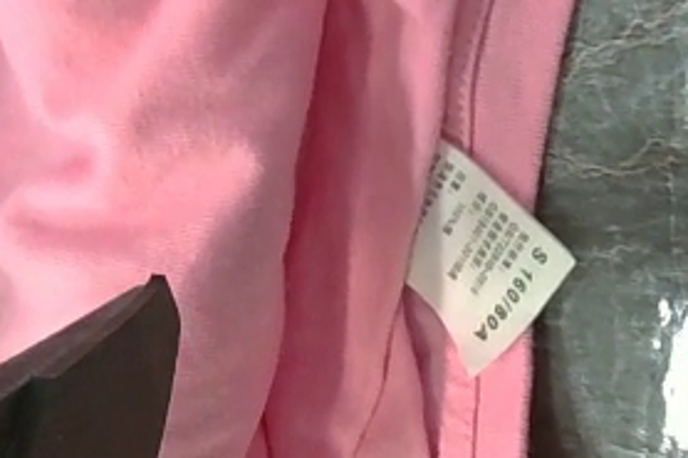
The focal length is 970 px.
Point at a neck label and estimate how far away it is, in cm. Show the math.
Pixel: (491, 256)
Edges: (423, 216), (531, 325)
Span in pixels = sqrt((531 - 423)**2 + (325 - 216)**2) = 153 px
Physical span ~ 2.9 cm
Distance = focal length * physical span / span in pixels = 970 * 2.9 / 153 = 18.4 cm
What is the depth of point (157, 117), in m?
0.16
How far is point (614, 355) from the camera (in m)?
0.17
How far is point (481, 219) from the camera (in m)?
0.17
